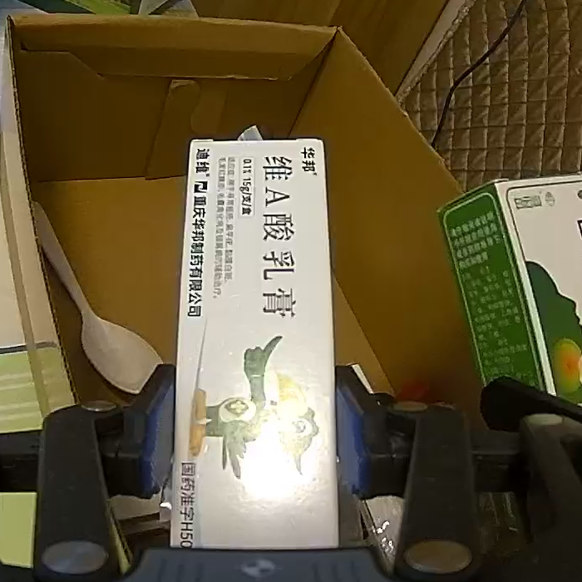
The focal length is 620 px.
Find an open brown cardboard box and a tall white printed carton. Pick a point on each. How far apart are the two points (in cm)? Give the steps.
Open brown cardboard box: at (179, 50), depth ≈ 34.9 cm
Tall white printed carton: at (258, 316), depth ≈ 14.8 cm
Difference in the image plane ≈ 13.3 cm
Depth difference = 34.9 − 14.8 = 20.1 cm
Distance = √(difference in the image plane² + depth difference²) = √(13.3² + 20.1²) = 24.1 cm
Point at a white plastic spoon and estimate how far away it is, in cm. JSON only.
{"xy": [104, 324], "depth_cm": 33.5}
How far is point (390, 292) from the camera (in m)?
0.371
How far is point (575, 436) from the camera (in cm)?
8.7
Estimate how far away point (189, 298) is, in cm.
15.1
